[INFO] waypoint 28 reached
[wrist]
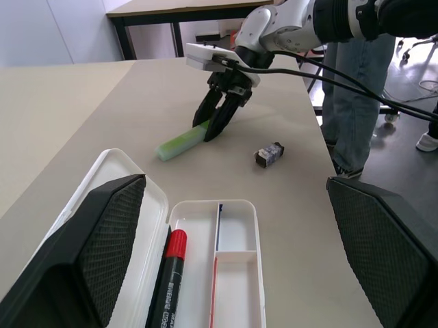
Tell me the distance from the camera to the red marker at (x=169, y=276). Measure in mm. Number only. 221
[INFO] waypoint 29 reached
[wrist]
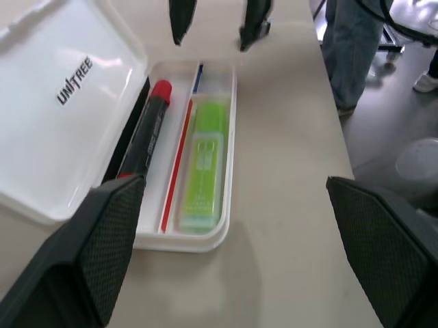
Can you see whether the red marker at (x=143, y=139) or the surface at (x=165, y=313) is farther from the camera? red marker at (x=143, y=139)
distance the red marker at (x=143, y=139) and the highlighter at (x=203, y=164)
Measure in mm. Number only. 53
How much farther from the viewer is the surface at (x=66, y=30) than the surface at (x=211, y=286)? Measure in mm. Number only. 38
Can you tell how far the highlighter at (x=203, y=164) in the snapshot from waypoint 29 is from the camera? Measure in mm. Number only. 196
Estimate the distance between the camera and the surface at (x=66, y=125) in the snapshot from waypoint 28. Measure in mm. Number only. 476
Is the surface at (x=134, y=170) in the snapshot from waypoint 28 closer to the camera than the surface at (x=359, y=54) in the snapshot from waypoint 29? yes
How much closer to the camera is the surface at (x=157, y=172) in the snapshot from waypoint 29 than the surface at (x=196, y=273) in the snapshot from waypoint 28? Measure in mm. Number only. 31
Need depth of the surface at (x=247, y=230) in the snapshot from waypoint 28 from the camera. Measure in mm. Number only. 259
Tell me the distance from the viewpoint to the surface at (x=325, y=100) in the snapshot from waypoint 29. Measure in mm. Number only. 253
